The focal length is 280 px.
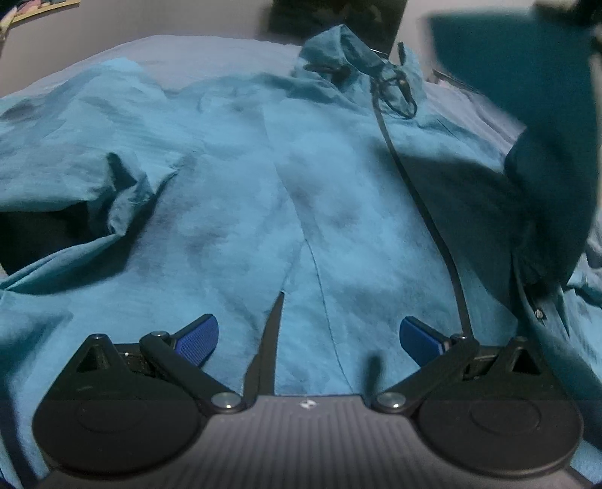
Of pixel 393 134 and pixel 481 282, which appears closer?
pixel 481 282

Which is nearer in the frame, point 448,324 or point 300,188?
point 448,324

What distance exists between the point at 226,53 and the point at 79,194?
708mm

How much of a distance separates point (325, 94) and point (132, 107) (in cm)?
29.2

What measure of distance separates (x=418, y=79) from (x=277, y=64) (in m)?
0.34

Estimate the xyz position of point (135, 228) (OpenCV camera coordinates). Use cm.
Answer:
(-12.6, -1.9, 17.5)

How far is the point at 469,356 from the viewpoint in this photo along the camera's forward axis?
0.08m

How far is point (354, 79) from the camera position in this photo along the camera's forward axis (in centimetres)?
43.3

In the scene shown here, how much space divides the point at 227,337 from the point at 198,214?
0.348ft

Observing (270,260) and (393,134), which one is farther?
(393,134)

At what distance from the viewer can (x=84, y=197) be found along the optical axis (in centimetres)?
11.3

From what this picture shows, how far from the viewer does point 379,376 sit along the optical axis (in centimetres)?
16.9

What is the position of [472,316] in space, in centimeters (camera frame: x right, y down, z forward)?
(14.9, 5.7, 22.3)

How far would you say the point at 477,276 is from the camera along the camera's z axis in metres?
0.25

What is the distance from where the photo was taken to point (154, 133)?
0.691 ft

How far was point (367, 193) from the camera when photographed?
29.4 centimetres

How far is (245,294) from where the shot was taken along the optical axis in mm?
178
